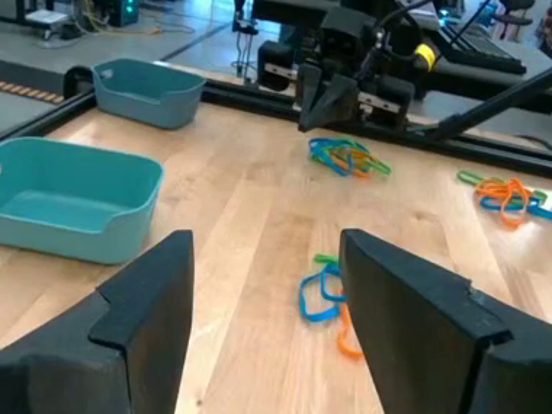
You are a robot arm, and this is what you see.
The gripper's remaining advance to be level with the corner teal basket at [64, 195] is 33 cm.
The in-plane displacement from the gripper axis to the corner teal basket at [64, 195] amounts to 17 cm to the left and 12 cm down.
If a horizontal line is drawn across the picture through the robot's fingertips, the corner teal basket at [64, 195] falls above it.
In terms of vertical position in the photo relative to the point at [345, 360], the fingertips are further up.
